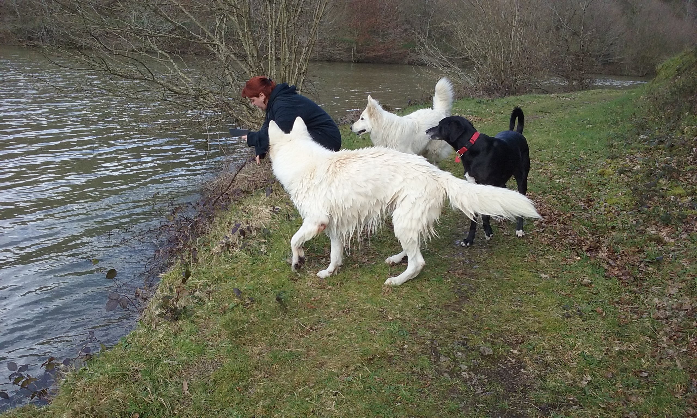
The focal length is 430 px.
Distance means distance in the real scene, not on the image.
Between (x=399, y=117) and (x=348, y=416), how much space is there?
19.5ft

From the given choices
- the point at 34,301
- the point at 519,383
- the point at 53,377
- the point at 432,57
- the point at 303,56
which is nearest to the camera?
the point at 519,383

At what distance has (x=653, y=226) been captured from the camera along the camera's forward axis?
5336mm

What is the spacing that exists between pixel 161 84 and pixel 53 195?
3.34 m

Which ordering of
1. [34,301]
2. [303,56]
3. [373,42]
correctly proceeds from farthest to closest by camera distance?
[373,42]
[303,56]
[34,301]

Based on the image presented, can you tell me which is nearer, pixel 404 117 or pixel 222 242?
pixel 222 242

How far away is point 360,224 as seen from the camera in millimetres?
4734

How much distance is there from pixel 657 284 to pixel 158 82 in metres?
8.87

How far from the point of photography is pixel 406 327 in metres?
4.02

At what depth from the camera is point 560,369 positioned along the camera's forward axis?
3.46 metres

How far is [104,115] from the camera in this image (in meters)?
15.2

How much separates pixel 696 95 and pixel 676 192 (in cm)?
522

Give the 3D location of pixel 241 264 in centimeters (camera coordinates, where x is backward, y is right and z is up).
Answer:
(-538, -134, -69)

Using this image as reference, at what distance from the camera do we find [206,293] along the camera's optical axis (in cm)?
479

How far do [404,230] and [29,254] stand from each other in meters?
6.28

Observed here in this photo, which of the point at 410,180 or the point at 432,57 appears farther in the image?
the point at 432,57

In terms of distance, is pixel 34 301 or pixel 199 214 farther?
pixel 199 214

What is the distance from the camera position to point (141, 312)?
17.1 ft

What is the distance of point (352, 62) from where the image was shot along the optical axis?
36969 millimetres

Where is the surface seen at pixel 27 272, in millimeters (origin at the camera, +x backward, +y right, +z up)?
(-6441, -4806, -955)

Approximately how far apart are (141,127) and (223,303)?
936cm

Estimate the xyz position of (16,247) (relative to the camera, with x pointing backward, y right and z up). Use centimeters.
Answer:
(-713, -550, -63)

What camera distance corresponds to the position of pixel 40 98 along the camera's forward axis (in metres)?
16.6
